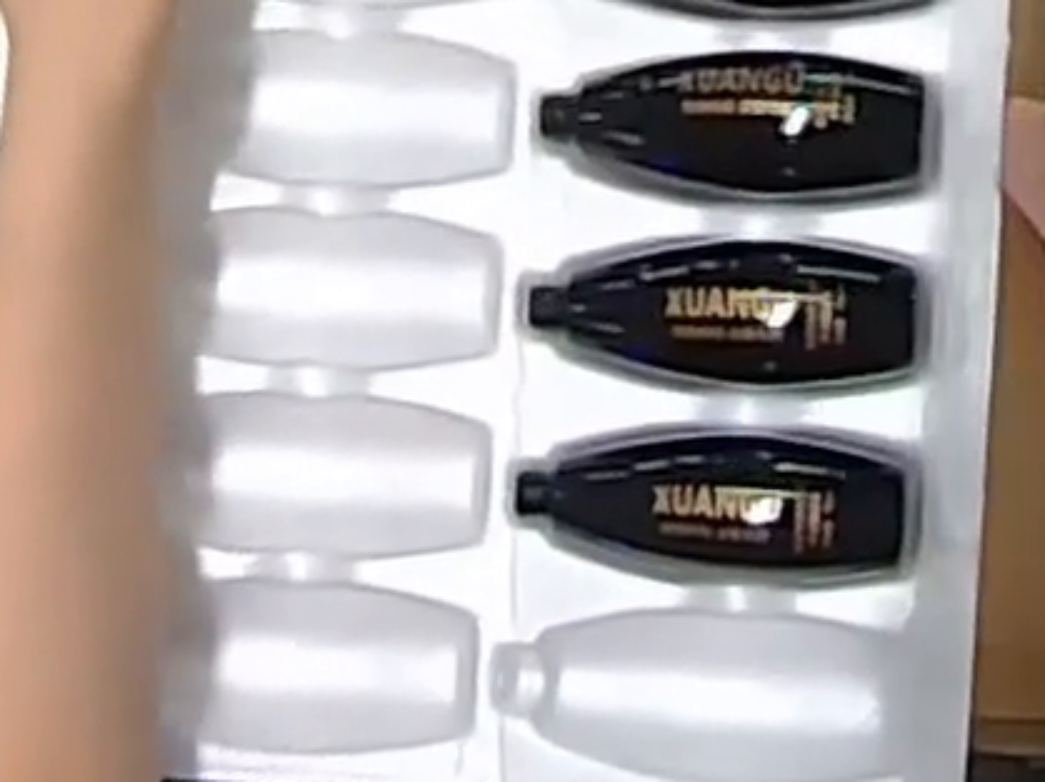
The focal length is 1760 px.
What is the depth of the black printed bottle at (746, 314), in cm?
45.9
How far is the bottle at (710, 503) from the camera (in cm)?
45.4
